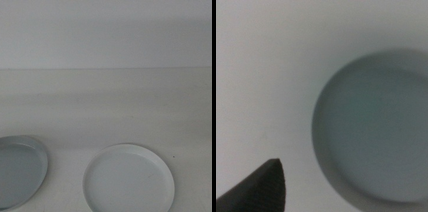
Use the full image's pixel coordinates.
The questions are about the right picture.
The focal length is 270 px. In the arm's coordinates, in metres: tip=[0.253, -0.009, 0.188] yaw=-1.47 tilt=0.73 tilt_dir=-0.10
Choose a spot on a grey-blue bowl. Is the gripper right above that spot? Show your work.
Grey-blue bowl: at (391, 127)
Where the gripper would land: (337, 190)
Error right in the image ~ 0.060 m
Error up in the image ~ 0.066 m
Image right, in the arm's axes = (cos(yaw), sin(yaw)) = (cos(-1.47), sin(-1.47)) = (0.101, -0.995)
Image up, in the arm's axes = (-sin(yaw), cos(yaw)) = (0.995, 0.101)
Move = error right * image right + error up * image up = 0.060 * (0.101, -0.995) + 0.066 * (0.995, 0.101) = (0.072, -0.053) m
New position = tip + move = (0.253, -0.009) + (0.072, -0.053) = (0.325, -0.062) m
Distance to move = sqrt(0.072**2 + (-0.053)**2) = 0.089 m
Lined up (within 0.02 m)? 0.089 >= 0.02, so no
